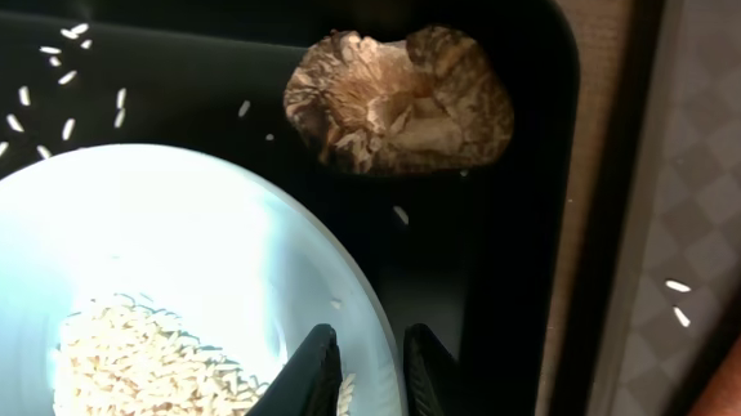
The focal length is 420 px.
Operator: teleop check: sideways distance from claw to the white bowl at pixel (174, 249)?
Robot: I'd say 5.3 centimeters left.
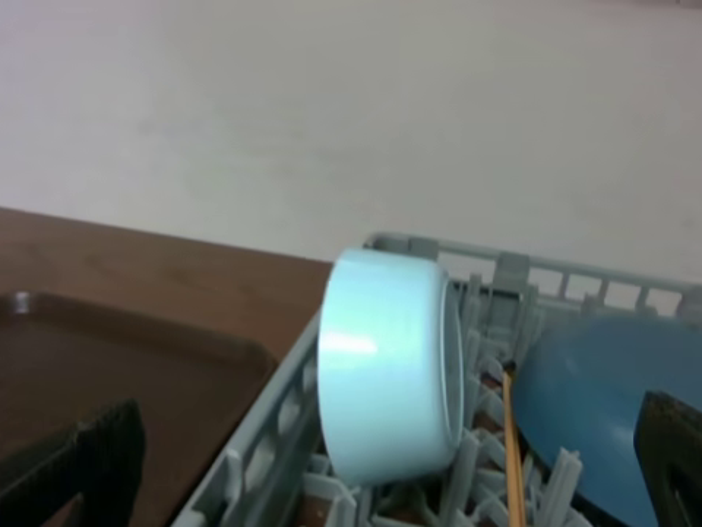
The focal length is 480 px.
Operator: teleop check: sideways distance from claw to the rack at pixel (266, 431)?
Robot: I'd say 6.6 centimeters left.
